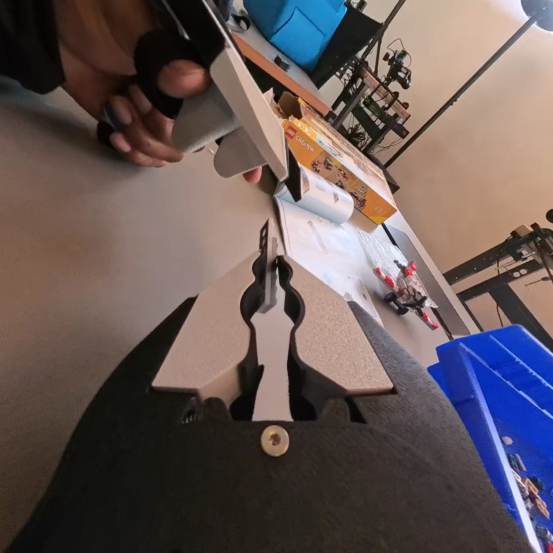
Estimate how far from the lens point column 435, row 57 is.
2691 mm or so.
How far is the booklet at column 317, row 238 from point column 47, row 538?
approx 304 mm
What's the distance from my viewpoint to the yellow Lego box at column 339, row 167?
Its depth is about 423 mm.
